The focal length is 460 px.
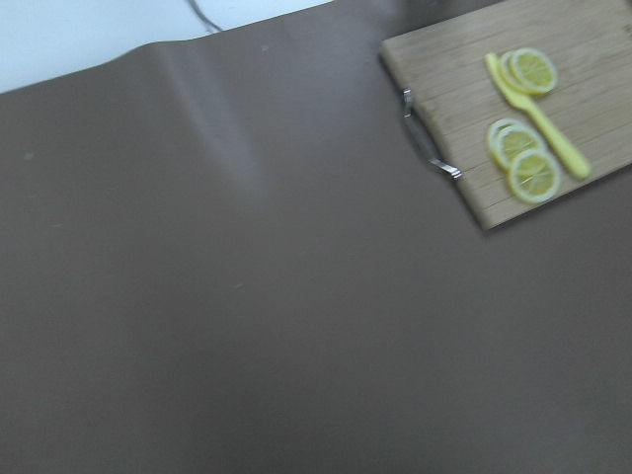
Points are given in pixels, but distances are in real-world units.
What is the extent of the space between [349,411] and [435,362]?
0.10 meters

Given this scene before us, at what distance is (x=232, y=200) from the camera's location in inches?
18.31

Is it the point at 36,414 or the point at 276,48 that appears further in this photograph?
the point at 276,48

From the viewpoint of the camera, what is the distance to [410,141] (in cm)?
51.2

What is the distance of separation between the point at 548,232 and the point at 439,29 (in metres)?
0.27

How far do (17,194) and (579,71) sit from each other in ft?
2.11

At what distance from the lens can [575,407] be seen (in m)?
0.46

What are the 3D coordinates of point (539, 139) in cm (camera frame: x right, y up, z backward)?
(25.5, 11.5, -52.5)

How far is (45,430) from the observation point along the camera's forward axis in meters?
0.38

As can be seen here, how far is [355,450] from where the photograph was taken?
41.9 cm

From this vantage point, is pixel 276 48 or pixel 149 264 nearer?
pixel 149 264

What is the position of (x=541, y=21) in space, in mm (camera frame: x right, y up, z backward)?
(285, 277, -580)

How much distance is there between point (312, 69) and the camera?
0.52 m

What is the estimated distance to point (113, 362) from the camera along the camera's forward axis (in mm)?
407

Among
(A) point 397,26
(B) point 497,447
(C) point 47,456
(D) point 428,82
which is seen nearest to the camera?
(C) point 47,456

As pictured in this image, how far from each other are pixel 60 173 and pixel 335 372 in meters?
0.33

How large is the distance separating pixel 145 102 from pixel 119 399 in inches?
11.57

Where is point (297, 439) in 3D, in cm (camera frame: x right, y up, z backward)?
(-1.7, -18.0, -41.4)

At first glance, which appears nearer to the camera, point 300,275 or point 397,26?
point 300,275

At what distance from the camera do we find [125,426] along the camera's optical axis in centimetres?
39.5

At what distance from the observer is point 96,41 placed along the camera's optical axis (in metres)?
0.58

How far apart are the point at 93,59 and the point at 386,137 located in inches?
14.75

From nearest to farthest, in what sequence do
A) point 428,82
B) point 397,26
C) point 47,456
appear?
1. point 47,456
2. point 428,82
3. point 397,26
